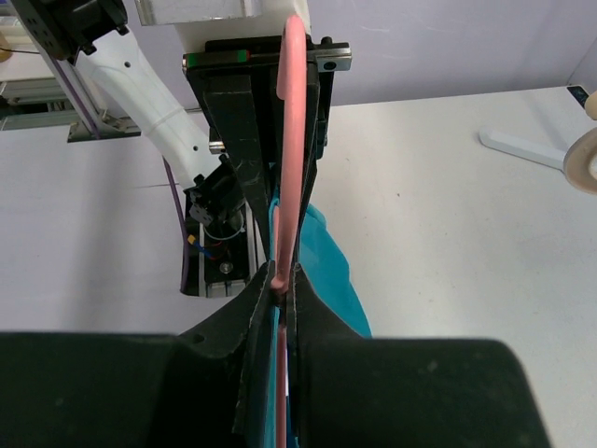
Out of the point at (256, 228) and the point at (478, 413), which is closer in? Format: JSON
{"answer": "point at (478, 413)"}
Is distance camera to the point at (537, 177) smaller than 400 mm? Format: JSON
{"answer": false}
quick q: the point at (434, 261) under 1000 mm from the cam? Format: JSON
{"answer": true}
How far is the point at (78, 197) from where the picture was taken, in mm? No need to be exact. Format: JSON
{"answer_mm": 660}
Looking at this photo, what's the depth of the point at (358, 59), in mm? No need to be exact. Format: JSON
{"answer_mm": 731}
Estimate, in the real 3D scene, the distance from the point at (434, 261) to the point at (579, 343). In mm, please. No need to be exact. Format: JSON
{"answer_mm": 220}
Estimate the true distance between the point at (358, 59) and the point at (478, 413). In mm, please. No need to be exact. Format: JSON
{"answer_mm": 794}
What depth would a depth sensor at the camera report for the point at (579, 343), in mm? No need to be exact. Format: JSON
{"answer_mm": 505}
